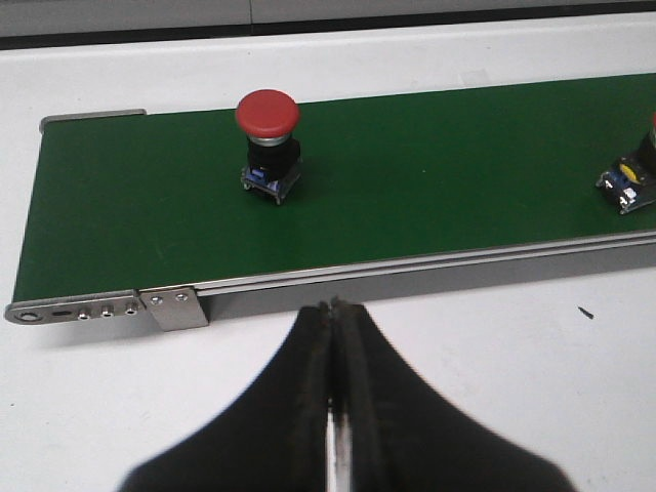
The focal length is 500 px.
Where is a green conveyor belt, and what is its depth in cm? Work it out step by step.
Location: (141, 205)
Endpoints: (29, 212), (617, 155)
Size in the image = √((617 - 29)² + (212 - 155)²) = 591 px
Real size ≈ 42.6 cm
Distance = focal length × real size / size in the image = 500 × 42.6 / 591 = 36.0 cm
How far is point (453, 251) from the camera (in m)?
0.34
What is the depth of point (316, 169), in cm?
37.0
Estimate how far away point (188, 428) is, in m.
0.34
